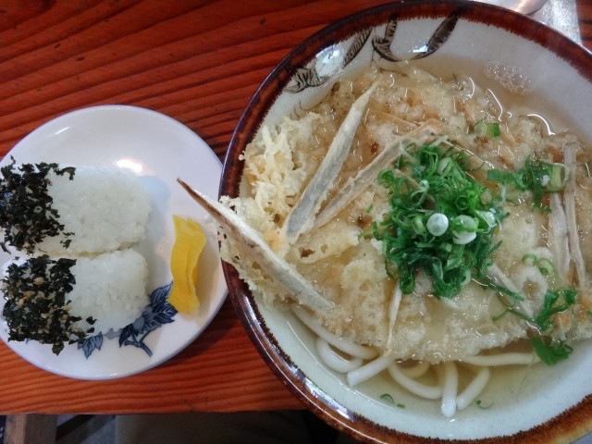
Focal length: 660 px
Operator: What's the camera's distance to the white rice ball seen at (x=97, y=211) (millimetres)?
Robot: ~345 mm
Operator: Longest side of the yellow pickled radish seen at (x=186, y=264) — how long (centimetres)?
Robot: ~4.7 cm
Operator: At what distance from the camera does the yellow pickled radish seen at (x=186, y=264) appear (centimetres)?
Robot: ~32.6 cm
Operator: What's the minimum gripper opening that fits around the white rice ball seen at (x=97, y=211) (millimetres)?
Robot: ~46 mm
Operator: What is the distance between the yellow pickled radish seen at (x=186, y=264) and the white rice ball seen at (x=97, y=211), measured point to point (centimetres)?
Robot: ~5.9 cm
